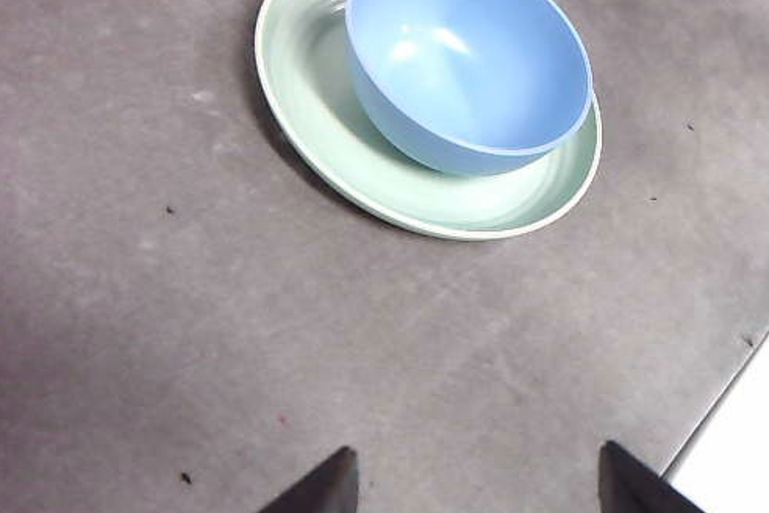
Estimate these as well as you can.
Q1. fingertips to the green plate @ 300,39 under 0.2 m?
A1. nope

Q2. How far is it from the fingertips to the blue bowl @ 471,68? (Unit: m)
A2. Looks like 0.353 m.

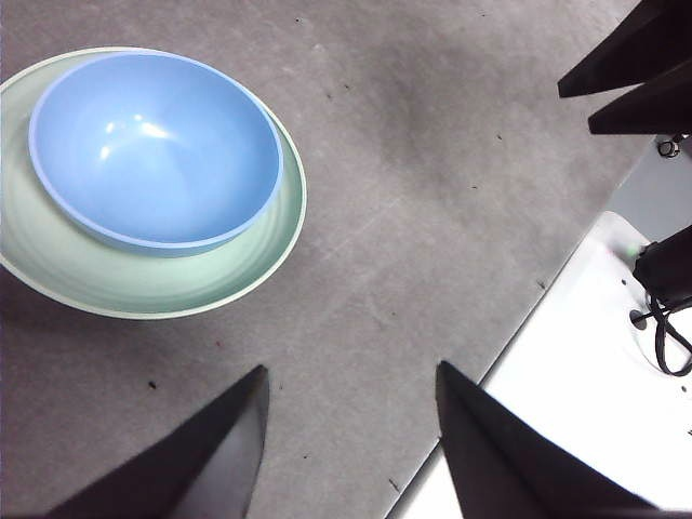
Q3. fingertips to the green plate @ 58,260 under 0.1 m?
A3. nope

Q4. How far is it from the fingertips to the blue bowl @ 155,150? (Unit: m)
A4. Looks like 0.278 m.

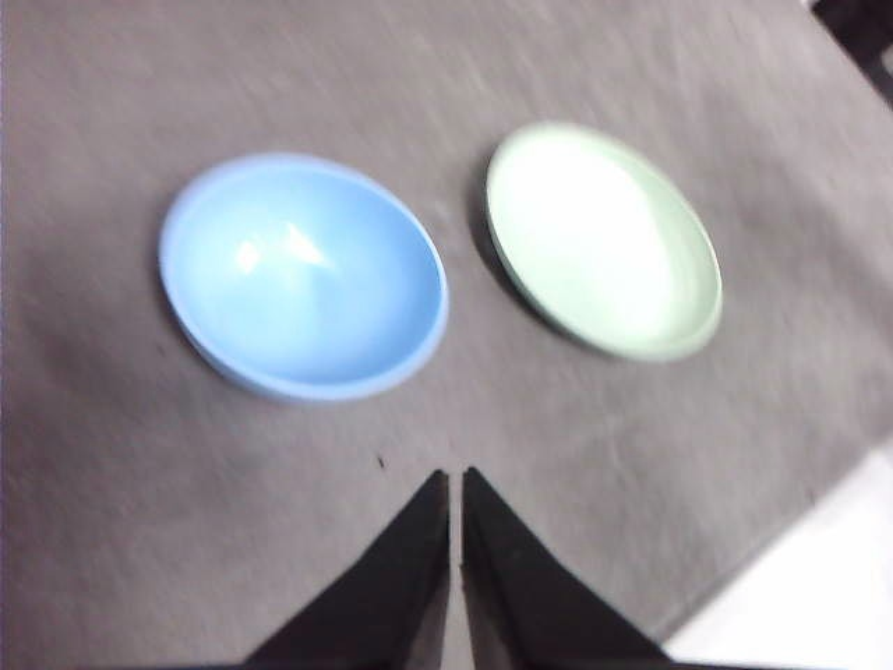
Q5. fingertips to the green plate @ 600,240 under 0.68 m?
A5. yep

Q6. How far is it from the fingertips to the blue bowl @ 304,279? (Unit: m)
A6. Looks like 0.261 m.

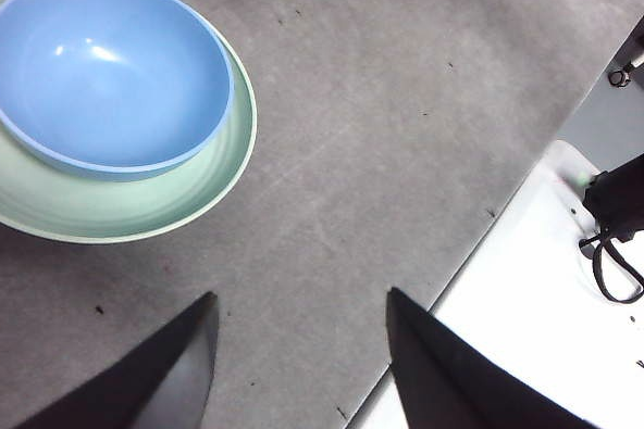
Q7. fingertips to the blue bowl @ 103,72 under 0.1 m?
A7. nope

Q8. How far is it from the fingertips to the green plate @ 36,199? (Unit: m)
A8. Looks like 0.228 m.

